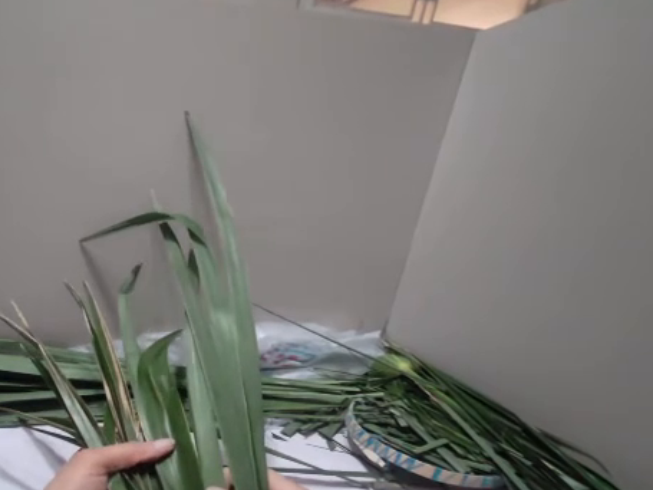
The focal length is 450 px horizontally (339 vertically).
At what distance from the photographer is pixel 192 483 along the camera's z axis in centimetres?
25.5

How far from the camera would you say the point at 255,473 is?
0.27 meters

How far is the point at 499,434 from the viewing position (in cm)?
48.9

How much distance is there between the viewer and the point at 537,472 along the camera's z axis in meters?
0.45

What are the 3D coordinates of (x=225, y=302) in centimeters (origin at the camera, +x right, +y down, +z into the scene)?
(-8.5, 6.3, 37.3)

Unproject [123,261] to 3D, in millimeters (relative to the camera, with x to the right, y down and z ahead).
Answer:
(-253, 24, 533)

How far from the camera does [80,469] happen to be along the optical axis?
0.23 metres

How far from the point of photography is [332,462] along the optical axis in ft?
1.55

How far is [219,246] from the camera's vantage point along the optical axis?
1.372 ft

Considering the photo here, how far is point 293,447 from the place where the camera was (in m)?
0.49

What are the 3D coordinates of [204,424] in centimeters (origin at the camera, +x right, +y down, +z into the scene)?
(-8.4, 17.0, 29.4)

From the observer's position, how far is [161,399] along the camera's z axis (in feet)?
1.03
